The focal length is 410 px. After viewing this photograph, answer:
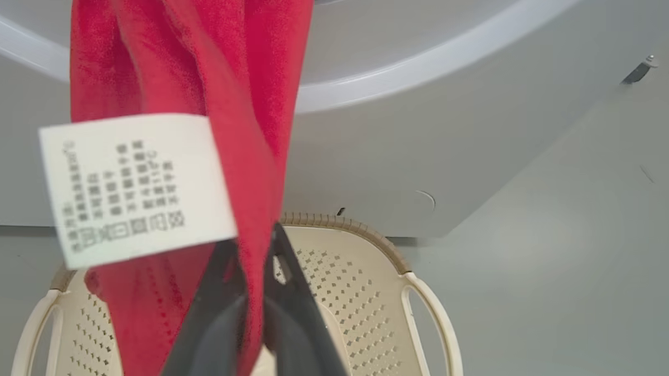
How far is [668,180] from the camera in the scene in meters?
0.80

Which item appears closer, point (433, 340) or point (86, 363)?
point (86, 363)

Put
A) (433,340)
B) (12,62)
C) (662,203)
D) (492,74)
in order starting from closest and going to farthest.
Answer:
(12,62) → (492,74) → (433,340) → (662,203)

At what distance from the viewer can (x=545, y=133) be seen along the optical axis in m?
0.37

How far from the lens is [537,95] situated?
326 millimetres

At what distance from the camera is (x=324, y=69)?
287 mm

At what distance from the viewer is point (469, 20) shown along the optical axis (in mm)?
271

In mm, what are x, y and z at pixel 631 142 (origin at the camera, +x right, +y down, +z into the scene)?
(545, -85, 839)

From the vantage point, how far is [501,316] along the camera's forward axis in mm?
537

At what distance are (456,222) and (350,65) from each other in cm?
28.8

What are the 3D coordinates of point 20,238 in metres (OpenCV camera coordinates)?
(-0.346, 0.059, 0.399)

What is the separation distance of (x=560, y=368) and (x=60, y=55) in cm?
59.8

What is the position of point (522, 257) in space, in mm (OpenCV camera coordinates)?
(248, 92, 601)

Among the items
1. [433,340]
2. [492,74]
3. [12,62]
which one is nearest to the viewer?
[12,62]

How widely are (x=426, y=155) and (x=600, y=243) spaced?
0.43 meters

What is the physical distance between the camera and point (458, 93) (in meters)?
0.31

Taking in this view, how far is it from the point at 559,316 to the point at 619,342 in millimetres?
81

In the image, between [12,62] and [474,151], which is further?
[474,151]

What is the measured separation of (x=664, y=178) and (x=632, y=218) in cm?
15.7

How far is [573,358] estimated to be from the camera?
537mm

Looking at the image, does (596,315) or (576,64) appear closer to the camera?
(576,64)

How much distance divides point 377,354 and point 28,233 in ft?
1.27

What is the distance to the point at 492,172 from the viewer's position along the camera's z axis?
418 mm
